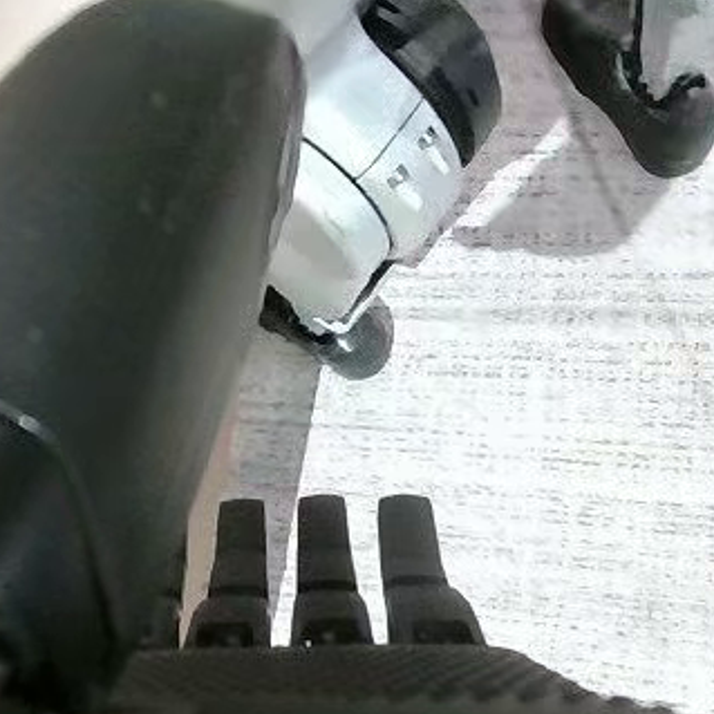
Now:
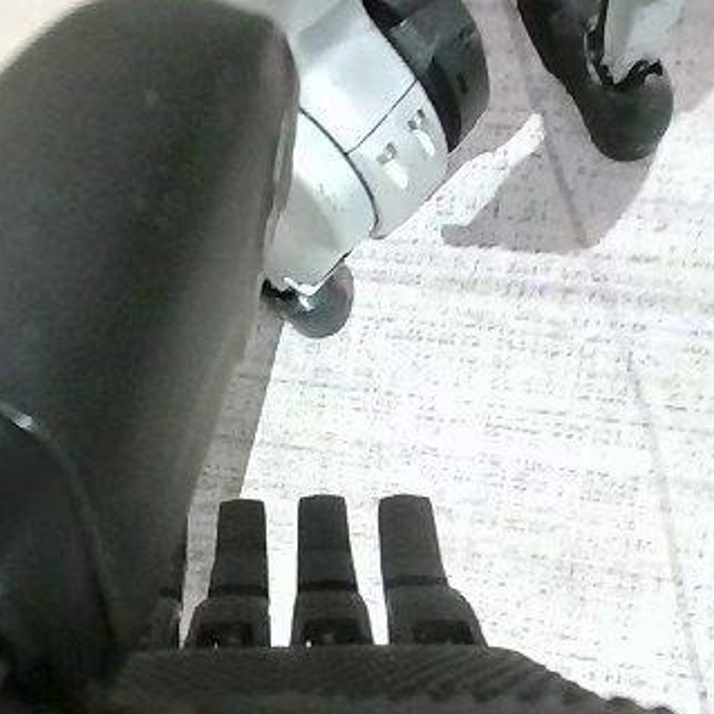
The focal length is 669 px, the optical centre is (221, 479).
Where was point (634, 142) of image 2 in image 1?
[680, 157]
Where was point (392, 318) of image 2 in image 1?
[434, 355]
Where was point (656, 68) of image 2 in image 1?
[700, 81]
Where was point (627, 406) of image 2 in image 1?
[696, 430]
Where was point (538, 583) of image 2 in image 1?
[614, 624]
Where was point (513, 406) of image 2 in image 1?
[571, 437]
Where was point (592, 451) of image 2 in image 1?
[661, 480]
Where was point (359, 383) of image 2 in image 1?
[403, 424]
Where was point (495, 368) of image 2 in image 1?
[548, 399]
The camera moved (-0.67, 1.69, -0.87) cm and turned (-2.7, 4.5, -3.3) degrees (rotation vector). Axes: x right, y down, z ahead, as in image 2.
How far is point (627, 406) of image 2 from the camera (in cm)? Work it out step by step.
Same point in image 1: (696, 430)
Lens distortion: small
Without the rotation = (696, 430) rotated by (2.7, -4.5, 3.3) degrees = (625, 426)
Shift in y = 426 - 406 = 20 px
Pixels from centre = 426 - 479 = -53 px
Depth = (focal length × move down - pixels from centre × move ahead) / shift = (669 × 1.69 - (-53) × (-0.87)) / 20 = (1130.61 - 46.11) / 20 = 1084.5 / 20 = 54.2 cm
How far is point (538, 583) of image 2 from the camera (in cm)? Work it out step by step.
Same point in image 1: (614, 624)
Lens distortion: small
Without the rotation = (614, 624) rotated by (2.7, -4.5, 3.3) degrees = (536, 606)
Shift in y = 606 - 583 = 23 px
Pixels from centre = 606 - 479 = 127 px
Depth = (focal length × move down - pixels from centre × move ahead) / shift = (669 × 1.69 - 127 × (-0.87)) / 23 = (1130.61 - (-110.49)) / 23 = 1241.1 / 23 = 54.0 cm
